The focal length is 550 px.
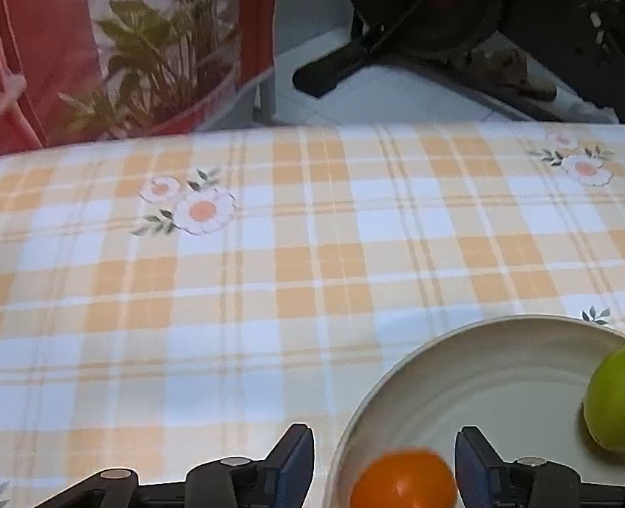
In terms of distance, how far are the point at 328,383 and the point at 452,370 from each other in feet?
0.189

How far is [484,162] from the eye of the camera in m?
0.357

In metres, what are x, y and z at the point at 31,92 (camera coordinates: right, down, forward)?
(-0.342, -0.199, 0.574)

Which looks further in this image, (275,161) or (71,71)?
(71,71)

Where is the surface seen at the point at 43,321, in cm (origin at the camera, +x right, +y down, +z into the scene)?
(-15.0, 3.3, 27.2)

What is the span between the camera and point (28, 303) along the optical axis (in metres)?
0.281

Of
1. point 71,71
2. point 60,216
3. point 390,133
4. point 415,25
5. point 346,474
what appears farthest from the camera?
point 415,25

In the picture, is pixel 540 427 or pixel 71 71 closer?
pixel 540 427

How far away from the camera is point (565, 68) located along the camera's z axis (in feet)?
3.436

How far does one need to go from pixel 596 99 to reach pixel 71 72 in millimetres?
1007

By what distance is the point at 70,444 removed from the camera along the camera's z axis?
0.740 ft

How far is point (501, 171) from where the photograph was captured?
35.0 centimetres

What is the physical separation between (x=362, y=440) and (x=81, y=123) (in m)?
0.618

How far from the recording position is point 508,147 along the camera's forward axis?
1.213ft

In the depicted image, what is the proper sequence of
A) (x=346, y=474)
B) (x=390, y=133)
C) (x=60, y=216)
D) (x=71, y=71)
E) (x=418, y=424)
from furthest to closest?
(x=71, y=71) → (x=390, y=133) → (x=60, y=216) → (x=418, y=424) → (x=346, y=474)

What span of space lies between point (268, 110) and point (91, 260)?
86.3 centimetres

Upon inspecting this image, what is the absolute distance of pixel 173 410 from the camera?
0.780 ft

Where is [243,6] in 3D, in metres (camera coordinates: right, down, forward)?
(-0.122, -0.409, 0.829)

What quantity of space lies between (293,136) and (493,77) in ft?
3.560

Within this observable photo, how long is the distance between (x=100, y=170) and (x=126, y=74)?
1.332 feet

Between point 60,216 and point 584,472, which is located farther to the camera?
point 60,216

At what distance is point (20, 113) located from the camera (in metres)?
0.569

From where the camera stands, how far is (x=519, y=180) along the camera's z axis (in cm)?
34.4
